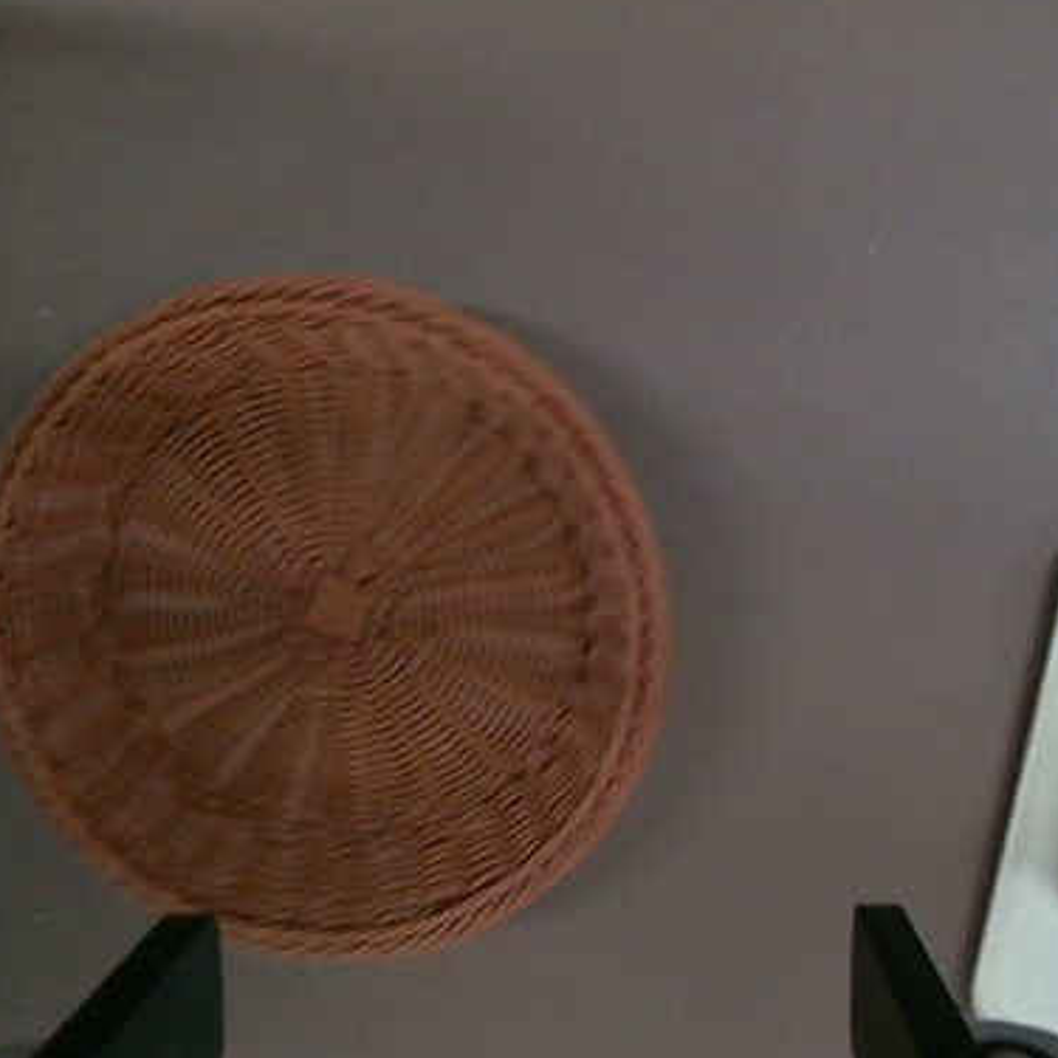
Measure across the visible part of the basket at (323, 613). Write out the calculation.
Physical span ≈ 29.1 cm
Opposite edges: (320, 277), (320, 955)
Apparent span = 955 − 277 = 678 px
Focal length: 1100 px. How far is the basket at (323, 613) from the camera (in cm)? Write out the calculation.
Distance = focal length × physical span / apparent span = 1100 × 29.1 / 678 = 47.2 cm
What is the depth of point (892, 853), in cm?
52.8
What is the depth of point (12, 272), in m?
0.48
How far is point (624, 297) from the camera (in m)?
0.49
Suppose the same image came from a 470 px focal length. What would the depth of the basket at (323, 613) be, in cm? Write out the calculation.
Distance = focal length × physical span / apparent span = 470 × 29.1 / 678 = 20.2 cm
